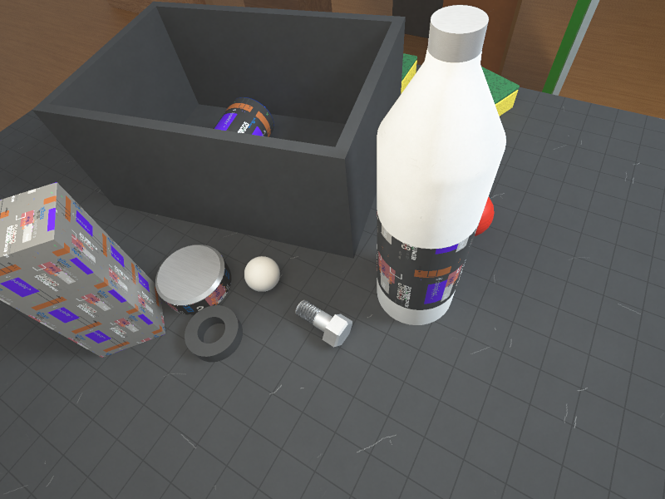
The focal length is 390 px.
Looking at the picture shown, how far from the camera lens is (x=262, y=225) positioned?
0.505 metres

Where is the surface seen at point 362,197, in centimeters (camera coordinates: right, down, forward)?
(3.5, -6.2, 47.0)

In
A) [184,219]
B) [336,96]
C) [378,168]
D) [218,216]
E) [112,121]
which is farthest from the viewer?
[336,96]

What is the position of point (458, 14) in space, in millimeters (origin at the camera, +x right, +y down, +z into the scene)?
(68, -128, 213)

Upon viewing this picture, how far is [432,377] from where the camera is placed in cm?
40.9

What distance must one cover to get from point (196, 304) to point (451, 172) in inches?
13.05

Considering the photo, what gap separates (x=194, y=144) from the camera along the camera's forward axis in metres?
0.412

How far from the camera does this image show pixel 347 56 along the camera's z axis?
545mm

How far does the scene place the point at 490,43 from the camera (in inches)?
62.79

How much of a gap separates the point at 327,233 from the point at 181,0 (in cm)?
255.5

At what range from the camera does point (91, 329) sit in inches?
16.06

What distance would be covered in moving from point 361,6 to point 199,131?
245.9cm

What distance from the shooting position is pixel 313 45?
54.7 cm

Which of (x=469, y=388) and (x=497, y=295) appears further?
(x=497, y=295)

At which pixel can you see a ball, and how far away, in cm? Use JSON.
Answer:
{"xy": [262, 274], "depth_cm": 45.4}

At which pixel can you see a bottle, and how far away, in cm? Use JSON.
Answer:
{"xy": [435, 170], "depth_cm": 24.8}

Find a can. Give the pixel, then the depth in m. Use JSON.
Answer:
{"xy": [193, 279], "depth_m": 0.464}

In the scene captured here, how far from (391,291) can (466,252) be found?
8.9 cm

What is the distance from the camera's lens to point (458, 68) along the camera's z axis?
0.217 metres

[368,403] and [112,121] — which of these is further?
[112,121]
